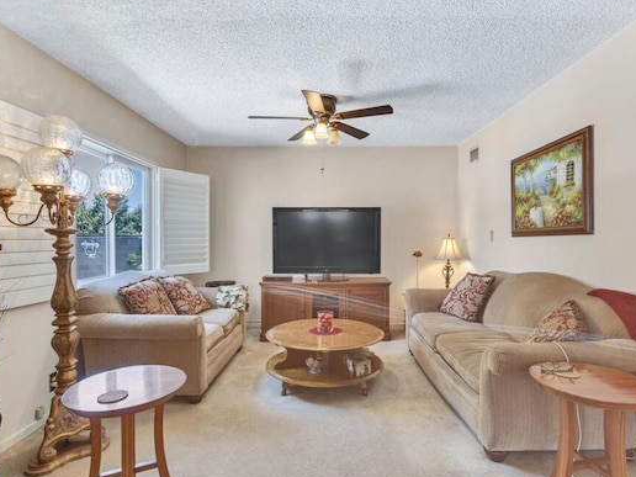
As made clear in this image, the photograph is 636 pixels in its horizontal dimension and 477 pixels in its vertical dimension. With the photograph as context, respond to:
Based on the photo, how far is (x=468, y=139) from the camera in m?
4.19

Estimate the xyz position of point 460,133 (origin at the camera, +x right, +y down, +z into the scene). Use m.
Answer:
(1.71, -1.25, 4.01)

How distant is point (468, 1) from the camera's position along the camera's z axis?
5.84ft

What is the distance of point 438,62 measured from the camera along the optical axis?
239cm

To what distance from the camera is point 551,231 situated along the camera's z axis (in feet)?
8.58

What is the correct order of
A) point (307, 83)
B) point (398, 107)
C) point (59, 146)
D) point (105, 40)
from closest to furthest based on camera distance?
point (59, 146) < point (105, 40) < point (307, 83) < point (398, 107)

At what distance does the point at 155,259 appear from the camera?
3897 millimetres

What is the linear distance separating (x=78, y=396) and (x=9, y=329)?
1.11m

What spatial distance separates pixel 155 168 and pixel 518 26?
11.8 feet

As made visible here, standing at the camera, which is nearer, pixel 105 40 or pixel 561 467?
pixel 561 467

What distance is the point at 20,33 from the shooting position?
2.13 m

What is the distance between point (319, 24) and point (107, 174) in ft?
5.04

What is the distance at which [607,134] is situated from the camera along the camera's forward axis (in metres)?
2.13

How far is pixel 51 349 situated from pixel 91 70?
2.02m

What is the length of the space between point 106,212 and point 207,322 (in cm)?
148

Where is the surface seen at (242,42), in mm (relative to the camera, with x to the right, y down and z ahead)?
(-482, -1251, 2184)

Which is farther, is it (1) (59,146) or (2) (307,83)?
(2) (307,83)

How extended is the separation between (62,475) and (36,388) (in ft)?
2.34

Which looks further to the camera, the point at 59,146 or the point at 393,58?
the point at 393,58

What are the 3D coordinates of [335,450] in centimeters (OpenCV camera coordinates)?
(10, 122, 192)

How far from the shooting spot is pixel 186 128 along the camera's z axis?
12.8 feet

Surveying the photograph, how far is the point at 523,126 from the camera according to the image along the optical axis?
10.0 ft

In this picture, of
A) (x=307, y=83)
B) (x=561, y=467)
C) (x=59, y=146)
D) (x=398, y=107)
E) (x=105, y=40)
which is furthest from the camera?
(x=398, y=107)
